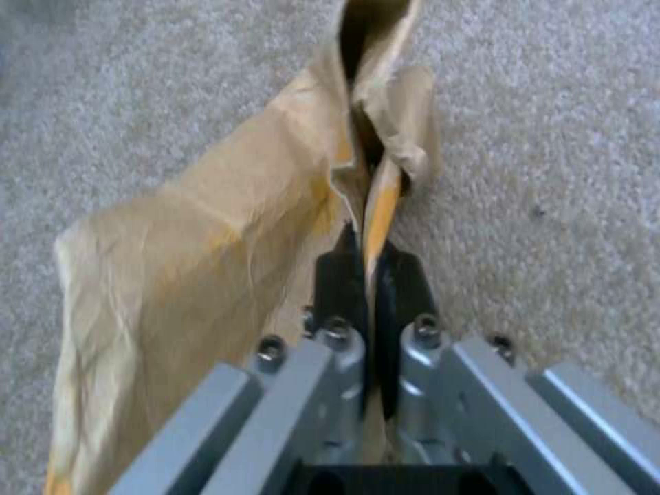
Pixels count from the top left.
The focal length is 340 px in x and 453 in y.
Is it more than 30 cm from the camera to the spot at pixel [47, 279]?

no

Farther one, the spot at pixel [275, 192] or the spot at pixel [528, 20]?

spot at pixel [528, 20]

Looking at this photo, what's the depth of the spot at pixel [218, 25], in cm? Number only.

19.8

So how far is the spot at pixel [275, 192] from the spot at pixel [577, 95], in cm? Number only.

14.4

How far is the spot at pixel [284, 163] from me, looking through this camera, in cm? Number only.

15.1

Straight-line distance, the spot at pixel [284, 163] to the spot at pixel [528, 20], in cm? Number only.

13.8

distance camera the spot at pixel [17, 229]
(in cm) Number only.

17.0

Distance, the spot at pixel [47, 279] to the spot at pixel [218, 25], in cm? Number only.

13.6

